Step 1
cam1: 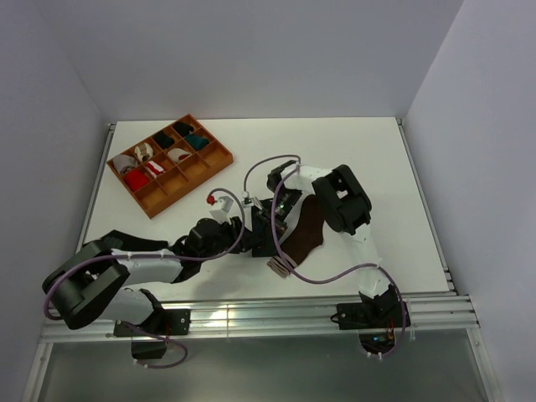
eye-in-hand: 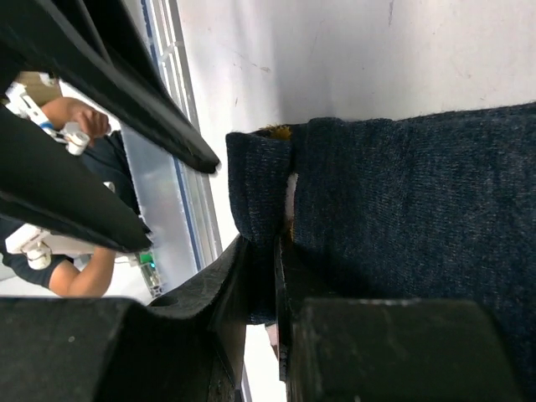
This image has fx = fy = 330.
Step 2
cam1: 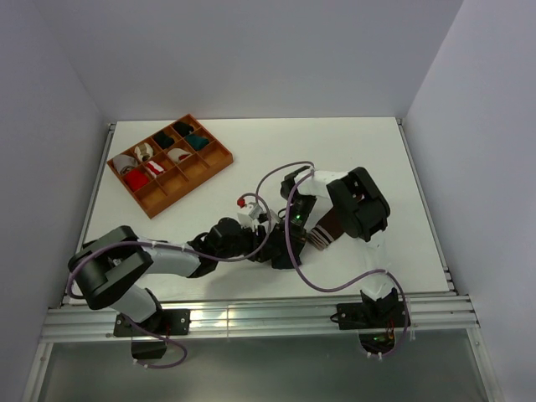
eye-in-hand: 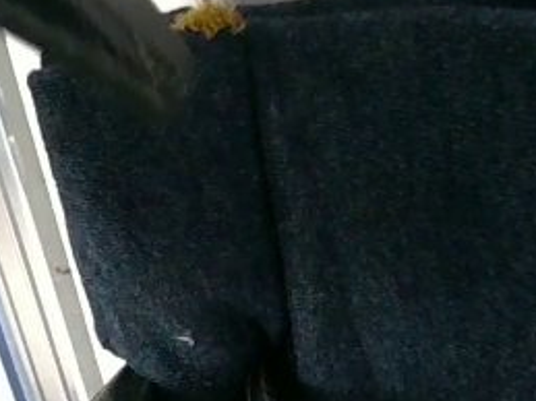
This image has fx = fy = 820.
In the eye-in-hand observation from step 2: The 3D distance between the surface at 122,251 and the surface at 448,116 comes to 5.3 cm.
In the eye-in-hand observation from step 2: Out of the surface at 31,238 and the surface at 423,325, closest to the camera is the surface at 423,325.
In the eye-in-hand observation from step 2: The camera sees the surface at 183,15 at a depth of 12.2 cm.
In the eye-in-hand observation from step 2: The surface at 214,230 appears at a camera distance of 12.1 cm.
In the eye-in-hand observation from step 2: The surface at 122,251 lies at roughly 12.2 cm from the camera.
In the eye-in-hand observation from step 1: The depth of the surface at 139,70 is 10.4 cm.
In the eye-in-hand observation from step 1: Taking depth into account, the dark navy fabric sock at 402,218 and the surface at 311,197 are 4.0 cm apart.
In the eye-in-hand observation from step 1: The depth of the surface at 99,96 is 7.5 cm.
